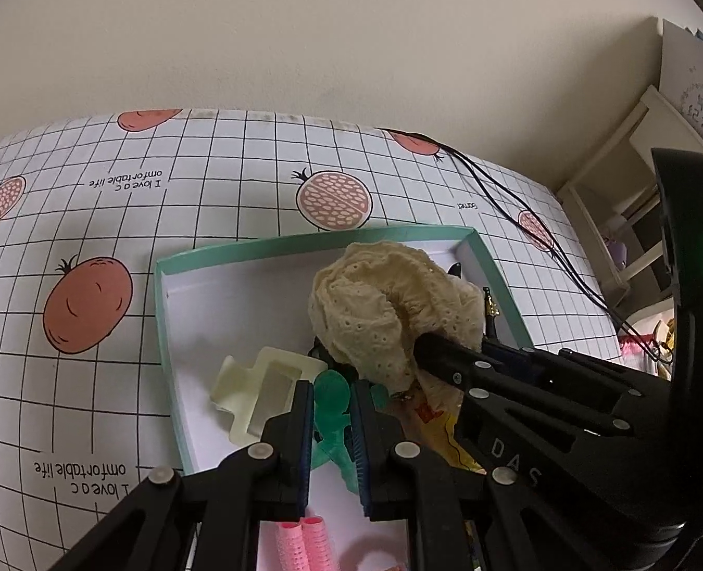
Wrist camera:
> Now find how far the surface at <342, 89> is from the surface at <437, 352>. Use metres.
0.33 m.
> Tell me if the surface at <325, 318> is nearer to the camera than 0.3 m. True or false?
True.
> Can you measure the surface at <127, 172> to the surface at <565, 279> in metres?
0.46 m.
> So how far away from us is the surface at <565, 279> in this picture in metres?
0.32 m.
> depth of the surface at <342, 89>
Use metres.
0.33 m.
